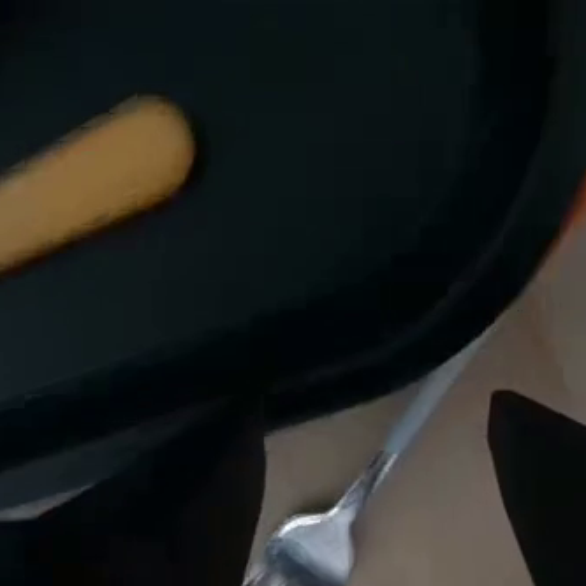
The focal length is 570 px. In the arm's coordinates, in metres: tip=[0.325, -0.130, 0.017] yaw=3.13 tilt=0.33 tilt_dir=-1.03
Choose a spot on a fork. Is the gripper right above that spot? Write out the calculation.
Fork: pixel (308, 562)
Spot straight below the gripper: (399, 396)
Offset right in the image ≈ -0.022 m
Offset up in the image ≈ -0.044 m
Image right, in the arm's axes = (cos(yaw), sin(yaw)) = (cos(3.13), sin(3.13)) = (-1.000, 0.012)
Image up, in the arm's axes = (-sin(yaw), cos(yaw)) = (-0.012, -1.000)
Move = offset right × image right + offset up × image up = -0.022 × (-1.000, 0.012) + (-0.044) × (-0.012, -1.000) = (0.023, 0.044) m
Goal = tip + move = (0.325, -0.130) + (0.023, 0.044) = (0.348, -0.086) m
Distance to move = √(0.023² + 0.044²) = 0.050 m
Lined up (within 0.02 m)? 0.050 ≥ 0.02, so no
